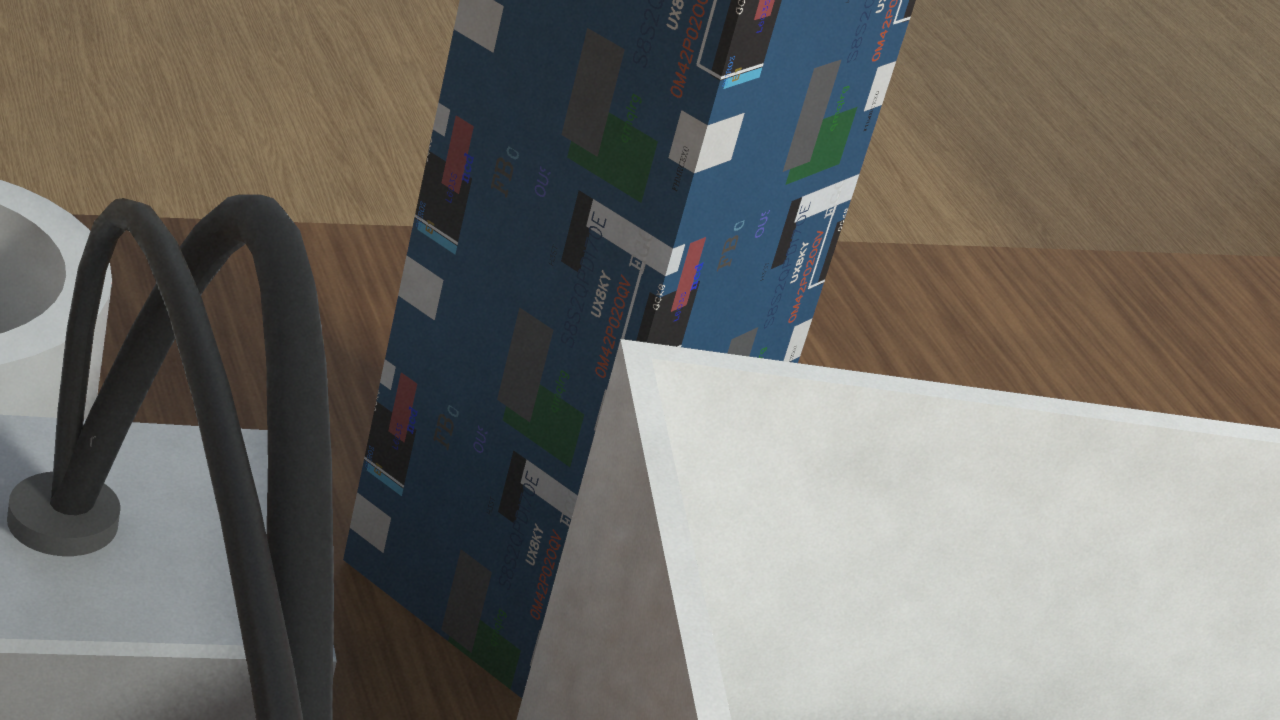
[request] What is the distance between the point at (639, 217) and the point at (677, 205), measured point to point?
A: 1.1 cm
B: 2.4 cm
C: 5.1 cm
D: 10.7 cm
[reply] A
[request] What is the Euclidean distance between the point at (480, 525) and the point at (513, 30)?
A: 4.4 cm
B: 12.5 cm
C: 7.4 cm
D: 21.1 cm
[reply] B
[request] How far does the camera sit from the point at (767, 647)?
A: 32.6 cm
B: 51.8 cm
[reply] B
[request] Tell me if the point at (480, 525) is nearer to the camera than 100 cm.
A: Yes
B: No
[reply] A
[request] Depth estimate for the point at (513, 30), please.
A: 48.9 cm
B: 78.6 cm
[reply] A
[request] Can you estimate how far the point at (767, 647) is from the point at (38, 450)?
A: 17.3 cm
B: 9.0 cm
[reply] A
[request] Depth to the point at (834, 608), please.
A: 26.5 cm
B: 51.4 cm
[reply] B
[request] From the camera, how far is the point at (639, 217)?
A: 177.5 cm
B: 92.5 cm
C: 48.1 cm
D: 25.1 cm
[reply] C
